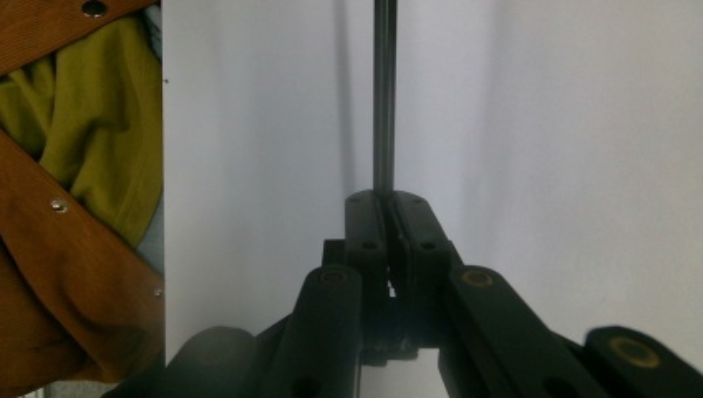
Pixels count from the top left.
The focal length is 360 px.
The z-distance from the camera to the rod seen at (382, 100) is 10.2 cm.
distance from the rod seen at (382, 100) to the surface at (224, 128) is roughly 10.7 cm
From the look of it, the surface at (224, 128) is 18.1 cm from the camera.
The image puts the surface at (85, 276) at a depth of 25.8 cm.
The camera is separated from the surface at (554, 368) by 4.8 cm.
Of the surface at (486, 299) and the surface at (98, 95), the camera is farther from the surface at (98, 95).
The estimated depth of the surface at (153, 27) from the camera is 26.6 cm.
